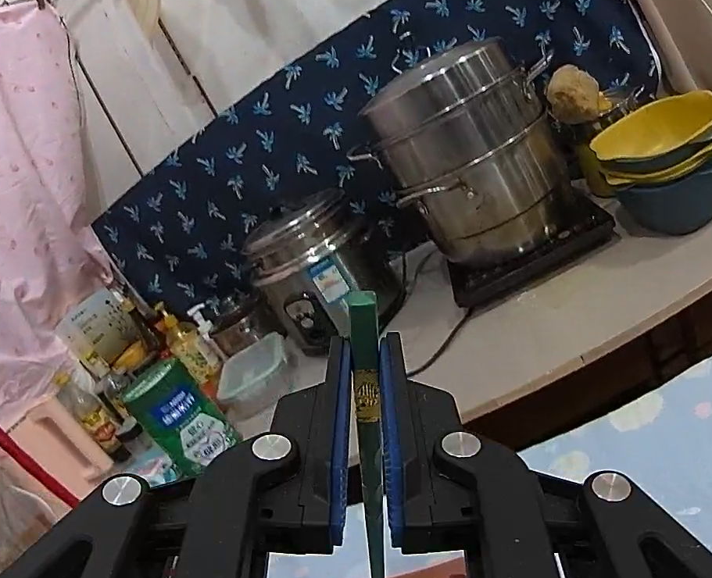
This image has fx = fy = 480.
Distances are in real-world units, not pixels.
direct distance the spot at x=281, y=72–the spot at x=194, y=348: 649 millimetres
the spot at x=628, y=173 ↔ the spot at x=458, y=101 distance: 260 millimetres
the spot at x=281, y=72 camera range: 976 millimetres
